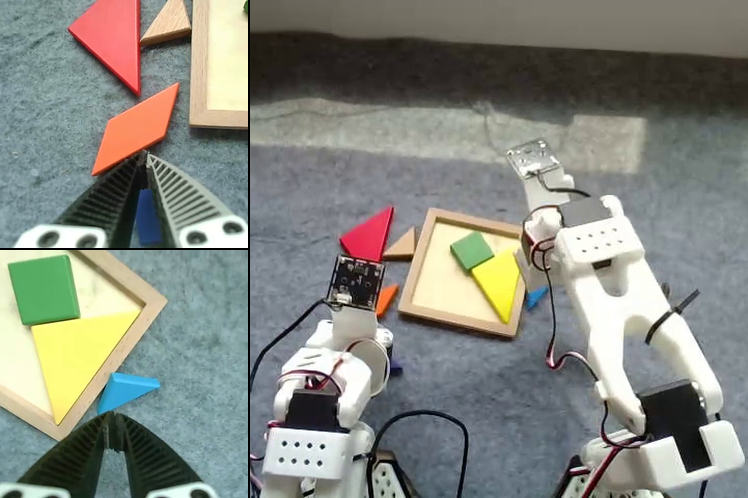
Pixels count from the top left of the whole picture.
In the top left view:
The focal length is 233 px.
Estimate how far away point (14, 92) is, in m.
0.160
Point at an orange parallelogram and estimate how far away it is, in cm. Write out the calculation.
Pixel: (136, 128)
Opposite edges: (125, 111), (145, 148)
Size in the image = √((145 - 125)² + (148 - 111)²) = 42 px
Actual size ≈ 2.6 cm
Distance from the camera = focal length · actual size / size in the image = 233 · 2.6 / 42 = 14.4 cm
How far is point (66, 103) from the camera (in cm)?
15.5
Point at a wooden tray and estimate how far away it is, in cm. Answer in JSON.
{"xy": [200, 67], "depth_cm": 14.3}
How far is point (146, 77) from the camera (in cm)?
15.3
